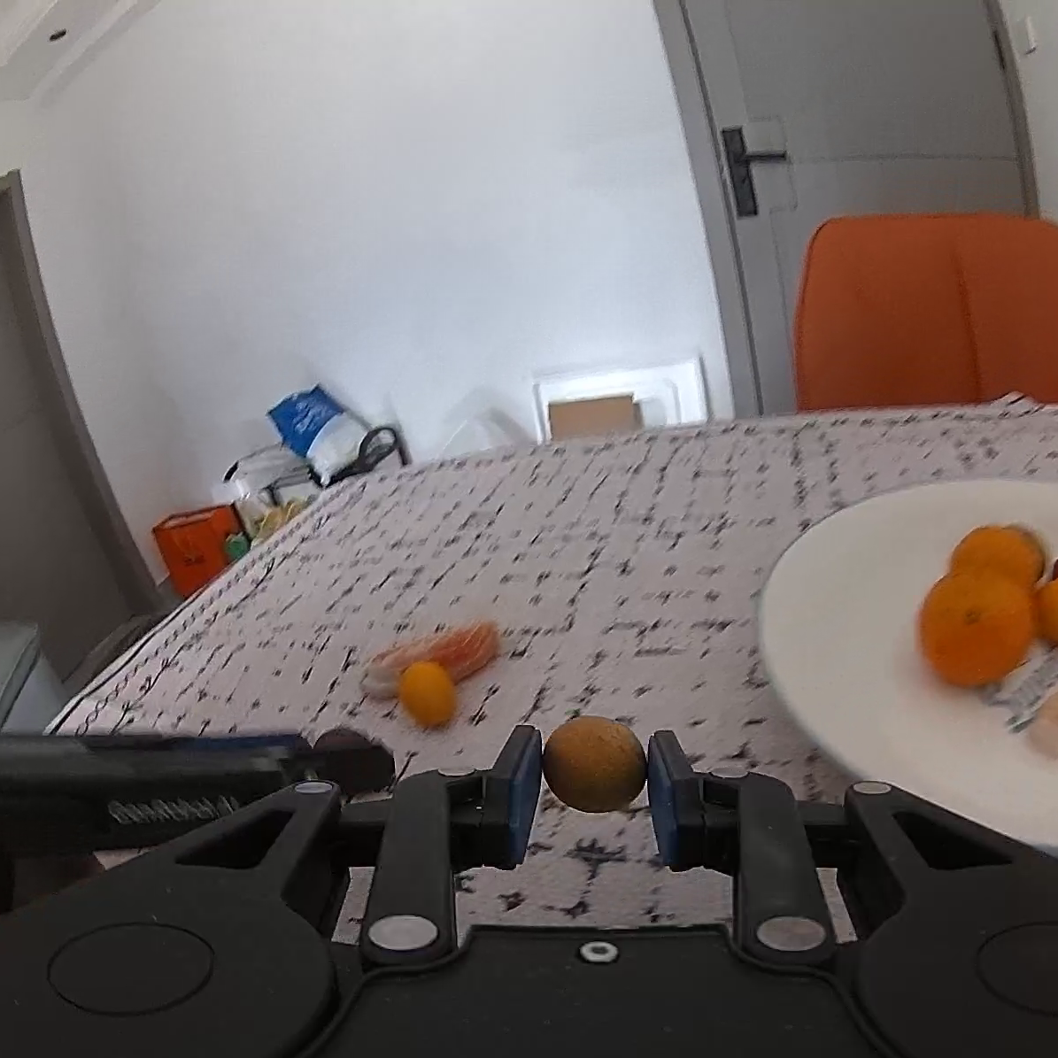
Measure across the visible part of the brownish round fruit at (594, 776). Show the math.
Physical size ≈ 1.8 cm
Edge pixels: (594, 717), (594, 813)
Size in pixels = 813 − 717 = 96 px
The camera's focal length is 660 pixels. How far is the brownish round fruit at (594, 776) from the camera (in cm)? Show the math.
Distance from the camera = focal length × physical size ÷ size in pixels = 660 × 1.8 ÷ 96 = 12.4 cm
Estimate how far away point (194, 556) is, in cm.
222.0
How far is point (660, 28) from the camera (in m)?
1.187
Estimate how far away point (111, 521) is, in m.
2.167
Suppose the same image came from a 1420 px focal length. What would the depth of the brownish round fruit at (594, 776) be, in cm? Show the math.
Distance from the camera = focal length × physical size ÷ size in pixels = 1420 × 1.8 ÷ 96 = 26.6 cm
